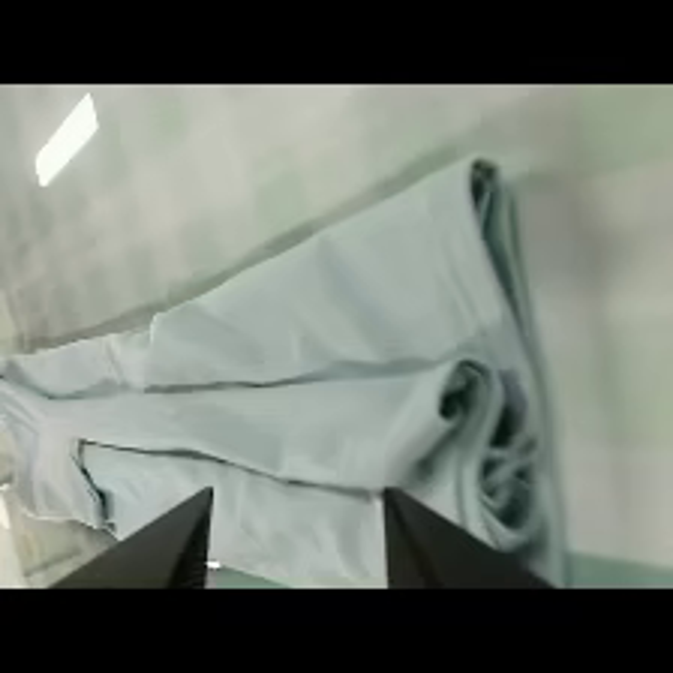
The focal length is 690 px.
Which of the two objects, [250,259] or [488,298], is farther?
[250,259]

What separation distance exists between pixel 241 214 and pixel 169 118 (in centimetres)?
7.3

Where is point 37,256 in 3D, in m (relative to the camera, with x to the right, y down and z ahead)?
(-0.214, -0.099, 0.580)

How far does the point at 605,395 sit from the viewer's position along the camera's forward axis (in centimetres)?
21.2

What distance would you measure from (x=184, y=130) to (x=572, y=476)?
24.9 cm

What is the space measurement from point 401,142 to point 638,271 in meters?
0.09

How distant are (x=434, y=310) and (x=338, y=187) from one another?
2.62 inches

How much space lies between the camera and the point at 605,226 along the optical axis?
195mm

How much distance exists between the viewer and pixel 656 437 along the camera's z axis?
0.668ft

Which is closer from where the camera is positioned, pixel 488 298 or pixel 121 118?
pixel 488 298

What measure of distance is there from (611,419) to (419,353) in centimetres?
7.4

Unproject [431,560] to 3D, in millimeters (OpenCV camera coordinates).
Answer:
(30, 41, 151)

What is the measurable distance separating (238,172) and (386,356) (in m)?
0.12

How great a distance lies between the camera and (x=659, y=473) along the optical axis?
20.7 cm

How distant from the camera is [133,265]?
0.44 metres

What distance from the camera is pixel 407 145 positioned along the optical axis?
243 mm

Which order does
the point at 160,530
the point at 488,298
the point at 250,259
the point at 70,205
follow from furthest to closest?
the point at 70,205, the point at 250,259, the point at 488,298, the point at 160,530

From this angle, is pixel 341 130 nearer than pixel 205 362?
Yes

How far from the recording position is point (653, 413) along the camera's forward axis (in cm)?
20.2

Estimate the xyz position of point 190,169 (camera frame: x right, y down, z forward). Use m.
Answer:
(-0.053, -0.106, 0.359)

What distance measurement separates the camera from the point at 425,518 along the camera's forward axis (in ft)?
0.56

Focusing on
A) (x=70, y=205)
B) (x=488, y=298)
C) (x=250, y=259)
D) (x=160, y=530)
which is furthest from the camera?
(x=70, y=205)

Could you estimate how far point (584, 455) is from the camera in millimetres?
224
